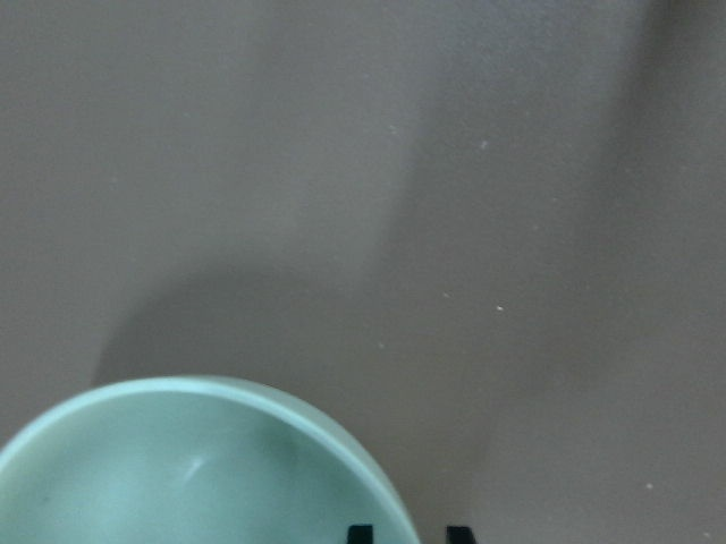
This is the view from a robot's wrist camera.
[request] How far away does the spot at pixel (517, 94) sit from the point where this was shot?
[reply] Close to 7 in.
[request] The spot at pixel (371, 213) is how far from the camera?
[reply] I'd estimate 7 in.
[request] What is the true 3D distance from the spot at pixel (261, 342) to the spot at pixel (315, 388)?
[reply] Best guess: 1 in.
